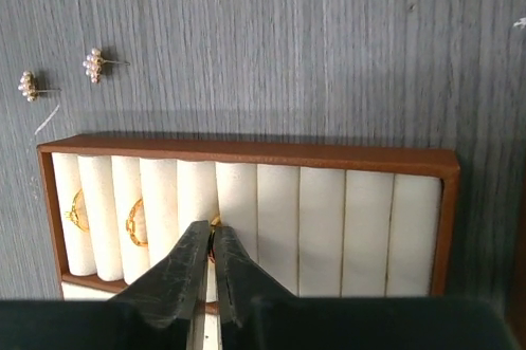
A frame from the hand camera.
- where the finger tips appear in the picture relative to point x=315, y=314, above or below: above
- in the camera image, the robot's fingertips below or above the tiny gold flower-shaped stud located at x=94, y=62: below
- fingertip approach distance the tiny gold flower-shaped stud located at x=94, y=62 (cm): 6.2
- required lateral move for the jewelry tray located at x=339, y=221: right
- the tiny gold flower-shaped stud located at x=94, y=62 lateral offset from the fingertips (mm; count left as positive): 47
